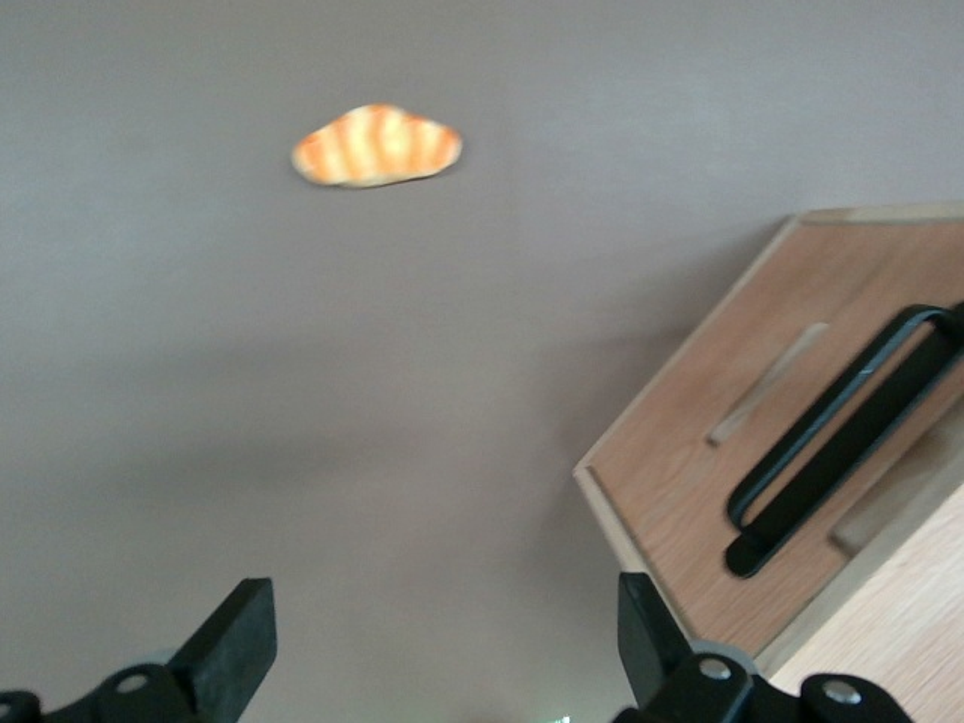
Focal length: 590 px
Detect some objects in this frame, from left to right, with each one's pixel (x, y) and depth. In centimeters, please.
- orange striped bread: [374, 145]; 50.0 cm
- wooden drawer: [660, 482]; 45.8 cm

